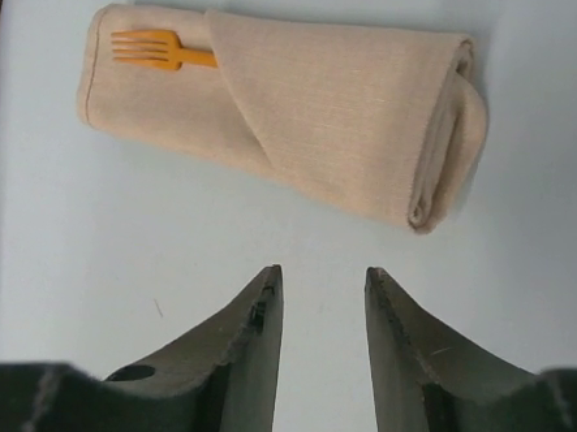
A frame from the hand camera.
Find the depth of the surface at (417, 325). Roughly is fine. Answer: Looks like 10 cm.
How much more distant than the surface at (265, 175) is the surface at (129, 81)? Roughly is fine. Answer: I'd say 6 cm.
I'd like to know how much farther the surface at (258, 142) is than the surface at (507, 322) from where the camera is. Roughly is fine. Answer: Around 5 cm, I think.
